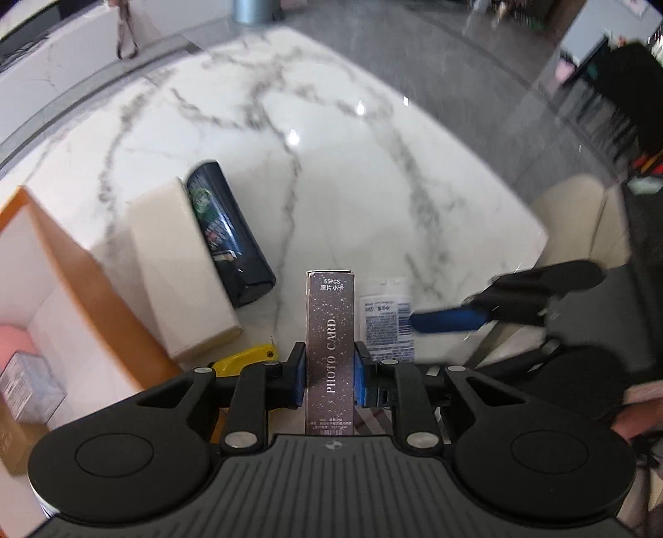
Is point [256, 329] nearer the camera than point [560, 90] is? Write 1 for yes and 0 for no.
1
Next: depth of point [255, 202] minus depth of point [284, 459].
235 millimeters
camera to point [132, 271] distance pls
243 millimeters
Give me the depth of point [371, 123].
359 millimeters
